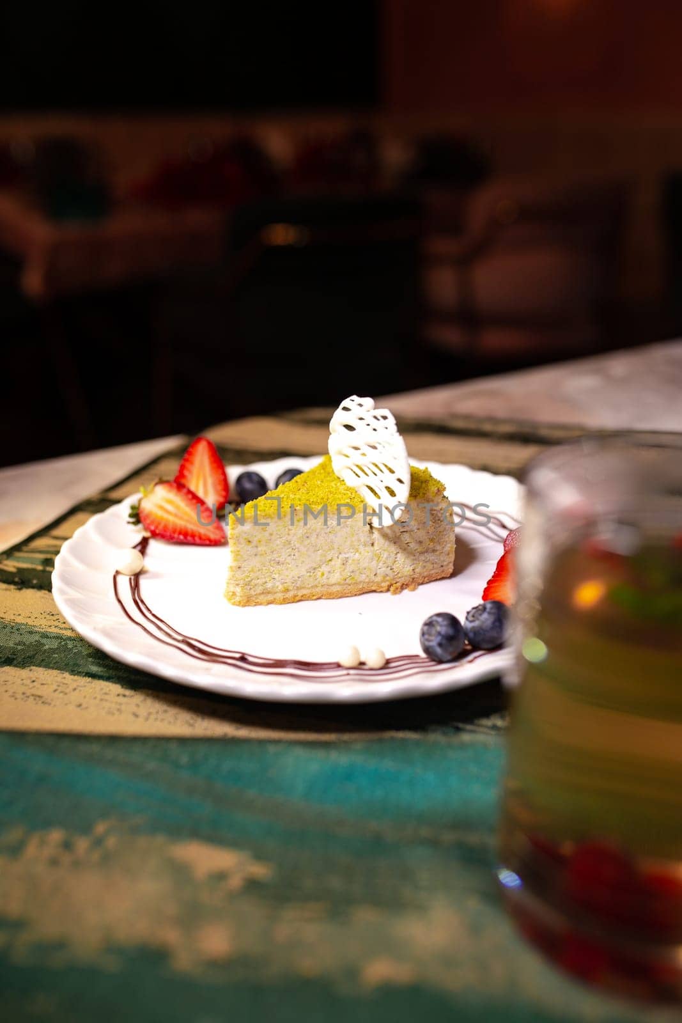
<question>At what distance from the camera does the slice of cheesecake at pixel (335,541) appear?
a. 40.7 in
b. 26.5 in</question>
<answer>b</answer>
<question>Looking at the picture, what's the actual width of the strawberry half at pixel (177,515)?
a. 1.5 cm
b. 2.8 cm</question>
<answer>b</answer>
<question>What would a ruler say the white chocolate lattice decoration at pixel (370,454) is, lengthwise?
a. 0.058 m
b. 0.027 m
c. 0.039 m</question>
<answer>a</answer>
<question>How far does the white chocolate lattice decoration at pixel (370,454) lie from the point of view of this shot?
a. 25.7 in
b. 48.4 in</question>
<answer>a</answer>
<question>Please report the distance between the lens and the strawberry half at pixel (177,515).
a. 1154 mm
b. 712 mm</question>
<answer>b</answer>
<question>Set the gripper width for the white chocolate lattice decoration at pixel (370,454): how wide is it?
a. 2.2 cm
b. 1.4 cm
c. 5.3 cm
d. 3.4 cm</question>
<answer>d</answer>
